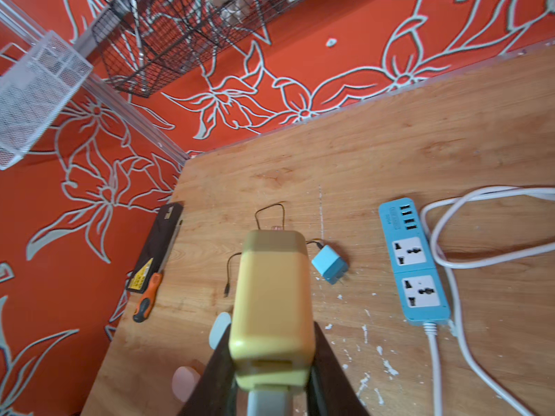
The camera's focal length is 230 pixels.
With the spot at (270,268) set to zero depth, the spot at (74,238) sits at 0.519 meters.
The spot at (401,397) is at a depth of 0.286 meters.
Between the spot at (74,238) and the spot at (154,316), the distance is 0.293 meters.
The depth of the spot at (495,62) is 0.431 meters.
